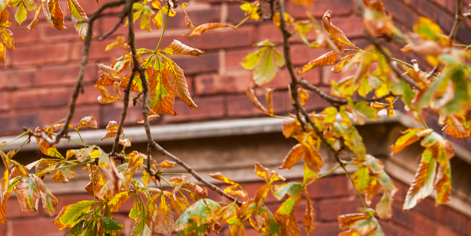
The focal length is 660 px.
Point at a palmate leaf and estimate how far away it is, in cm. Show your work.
Position in the image: (421, 181)
Edges: (409, 208), (431, 152)
Size in pixels = sqrt((431 - 409)**2 + (208 - 152)**2) = 60 px
True size ~ 11.1 cm
Distance from the camera = focal length * true size / size in pixels = 660 * 11.1 / 60 = 122.1 cm
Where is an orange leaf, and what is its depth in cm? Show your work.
Position in the image: (320, 61)
Edges: (297, 71), (336, 54)
Size in pixels = sqrt((336 - 297)**2 + (71 - 54)**2) = 43 px
True size ~ 8.7 cm
Distance from the camera = focal length * true size / size in pixels = 660 * 8.7 / 43 = 133.5 cm
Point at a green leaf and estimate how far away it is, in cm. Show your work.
Position in the image: (72, 214)
Edges: (55, 224), (99, 201)
Size in pixels = sqrt((99 - 55)**2 + (224 - 201)**2) = 50 px
True size ~ 10.6 cm
Distance from the camera = focal length * true size / size in pixels = 660 * 10.6 / 50 = 139.9 cm
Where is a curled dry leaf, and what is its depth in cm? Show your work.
Position in the image: (206, 28)
Edges: (183, 35), (231, 25)
Size in pixels = sqrt((231 - 183)**2 + (35 - 25)**2) = 49 px
True size ~ 9.1 cm
Distance from the camera = focal length * true size / size in pixels = 660 * 9.1 / 49 = 122.6 cm
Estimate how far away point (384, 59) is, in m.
1.024
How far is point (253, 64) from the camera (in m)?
1.191
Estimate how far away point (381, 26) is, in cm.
98.8
